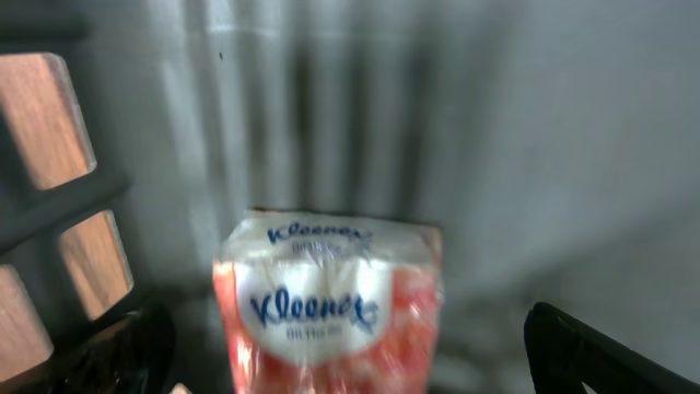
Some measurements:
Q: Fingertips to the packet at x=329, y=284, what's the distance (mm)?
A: 22
